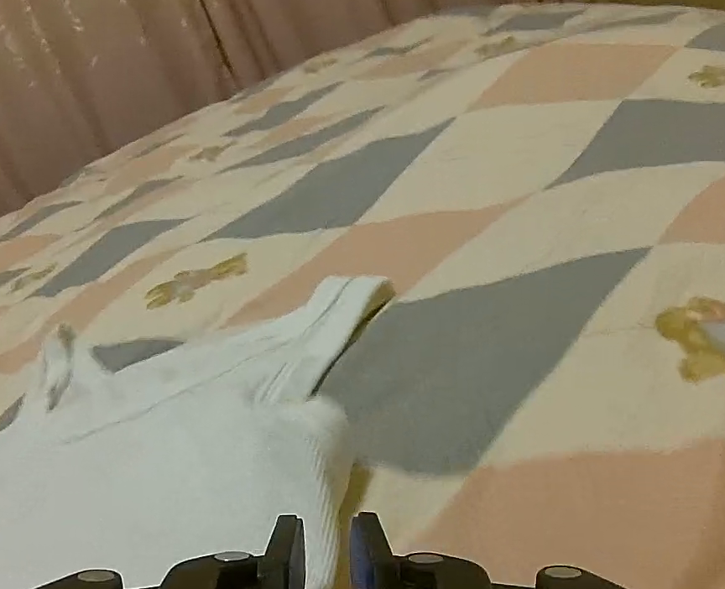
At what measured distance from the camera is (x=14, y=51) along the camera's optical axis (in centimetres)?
158.0

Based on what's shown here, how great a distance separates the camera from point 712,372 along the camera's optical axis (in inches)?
7.73

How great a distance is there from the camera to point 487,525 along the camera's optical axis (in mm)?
184

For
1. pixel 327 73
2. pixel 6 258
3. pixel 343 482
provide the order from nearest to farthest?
pixel 343 482, pixel 6 258, pixel 327 73

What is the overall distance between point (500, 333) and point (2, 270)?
77.3cm

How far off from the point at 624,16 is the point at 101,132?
4.838 ft

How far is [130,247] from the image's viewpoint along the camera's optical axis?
61.0cm

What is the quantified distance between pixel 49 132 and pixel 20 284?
125.5 cm

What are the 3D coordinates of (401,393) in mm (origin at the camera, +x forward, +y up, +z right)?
(257, -41, 16)

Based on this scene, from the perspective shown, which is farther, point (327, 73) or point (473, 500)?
point (327, 73)

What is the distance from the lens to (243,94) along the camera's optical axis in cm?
123.9

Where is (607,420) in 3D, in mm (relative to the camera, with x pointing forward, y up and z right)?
(198, -40, 83)

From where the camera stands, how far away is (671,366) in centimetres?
20.6

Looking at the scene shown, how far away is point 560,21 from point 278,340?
2.984ft

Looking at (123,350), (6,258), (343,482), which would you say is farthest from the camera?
(6,258)

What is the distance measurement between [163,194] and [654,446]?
689 mm

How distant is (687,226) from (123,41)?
5.819ft

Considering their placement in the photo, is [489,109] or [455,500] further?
[489,109]

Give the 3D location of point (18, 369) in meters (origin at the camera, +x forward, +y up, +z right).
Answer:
(0.464, -0.055, -0.285)

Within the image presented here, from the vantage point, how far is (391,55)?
1.073 m

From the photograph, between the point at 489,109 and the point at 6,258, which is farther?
the point at 6,258

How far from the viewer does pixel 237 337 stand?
34.8cm

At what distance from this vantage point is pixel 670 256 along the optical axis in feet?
0.855
